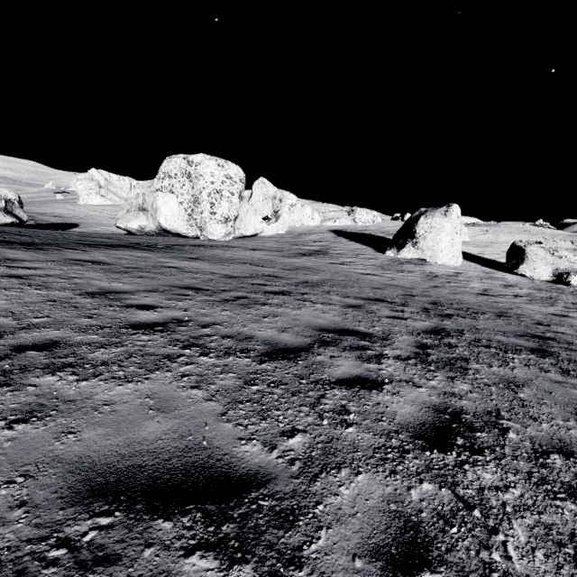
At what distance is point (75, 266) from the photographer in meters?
7.94

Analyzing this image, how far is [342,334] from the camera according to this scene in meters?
5.44

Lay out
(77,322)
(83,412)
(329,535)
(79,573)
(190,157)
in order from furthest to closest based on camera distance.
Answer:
(190,157)
(77,322)
(83,412)
(329,535)
(79,573)

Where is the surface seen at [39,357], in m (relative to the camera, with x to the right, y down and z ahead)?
(-2.75, 0.76, 3.18)

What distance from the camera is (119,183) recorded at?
70.5 metres

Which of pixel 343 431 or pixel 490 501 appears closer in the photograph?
pixel 490 501

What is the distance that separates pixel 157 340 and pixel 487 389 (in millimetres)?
4630

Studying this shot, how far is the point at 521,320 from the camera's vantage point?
31.3ft

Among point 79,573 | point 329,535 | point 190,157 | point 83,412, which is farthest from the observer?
point 190,157

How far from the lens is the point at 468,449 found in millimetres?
2674

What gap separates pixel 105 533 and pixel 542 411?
4630 mm

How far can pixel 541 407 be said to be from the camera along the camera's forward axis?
3.71 meters

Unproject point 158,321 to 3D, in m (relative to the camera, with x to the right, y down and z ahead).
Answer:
(-2.14, 0.54, 4.75)

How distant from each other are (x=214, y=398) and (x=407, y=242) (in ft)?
78.3

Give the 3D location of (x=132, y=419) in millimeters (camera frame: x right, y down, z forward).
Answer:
(-1322, 1108, 2438)

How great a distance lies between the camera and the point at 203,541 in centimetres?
159

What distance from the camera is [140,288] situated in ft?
21.5

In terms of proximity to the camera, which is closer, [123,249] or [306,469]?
[306,469]

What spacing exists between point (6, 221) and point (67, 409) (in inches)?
1093

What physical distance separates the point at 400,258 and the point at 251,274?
16767 millimetres

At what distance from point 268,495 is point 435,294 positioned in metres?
12.0

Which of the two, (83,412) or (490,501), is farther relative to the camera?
(83,412)

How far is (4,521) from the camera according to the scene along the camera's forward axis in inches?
61.2
